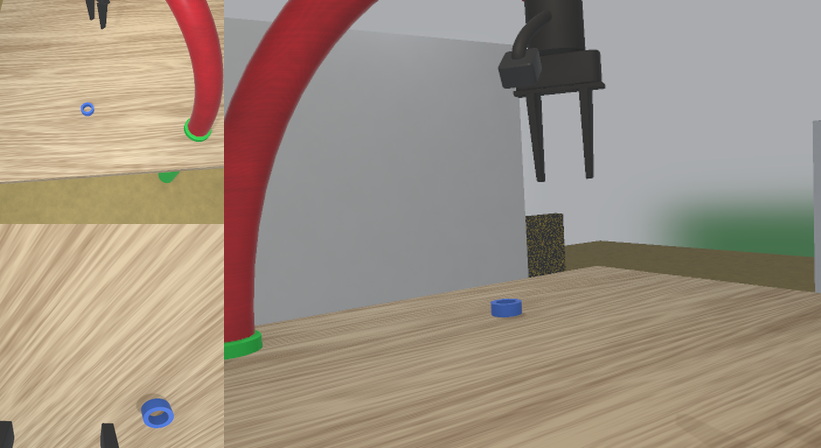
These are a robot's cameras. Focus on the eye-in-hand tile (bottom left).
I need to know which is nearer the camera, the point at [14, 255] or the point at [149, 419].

The point at [14, 255].

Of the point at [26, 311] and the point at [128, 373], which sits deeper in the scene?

The point at [128, 373].

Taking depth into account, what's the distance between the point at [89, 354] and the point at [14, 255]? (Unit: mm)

166mm.

